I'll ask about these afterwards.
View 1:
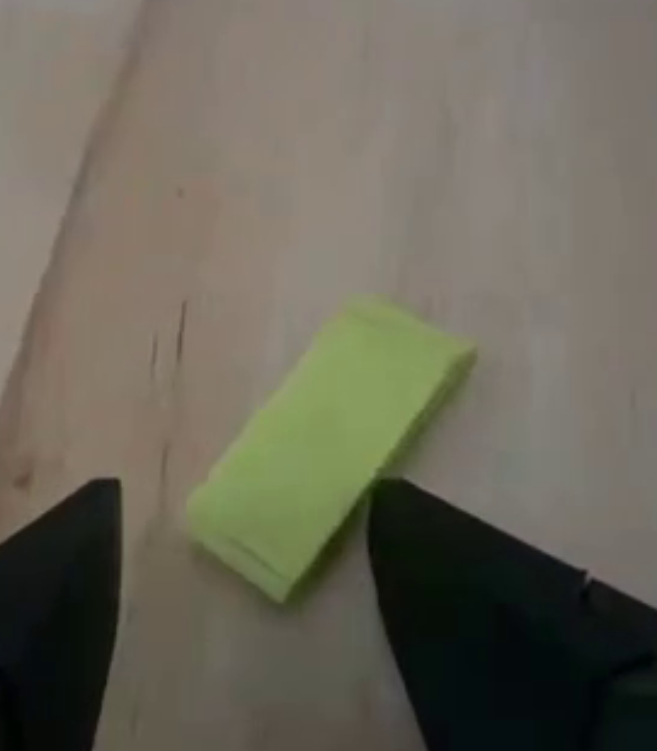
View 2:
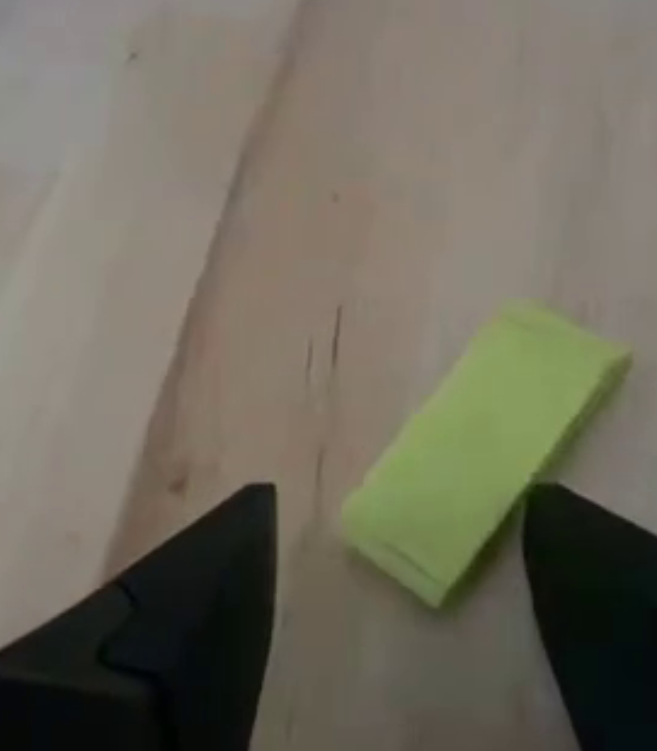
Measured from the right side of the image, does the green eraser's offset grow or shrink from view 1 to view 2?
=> shrink
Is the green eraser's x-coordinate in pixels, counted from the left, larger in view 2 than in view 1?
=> yes
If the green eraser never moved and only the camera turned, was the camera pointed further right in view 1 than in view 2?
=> yes
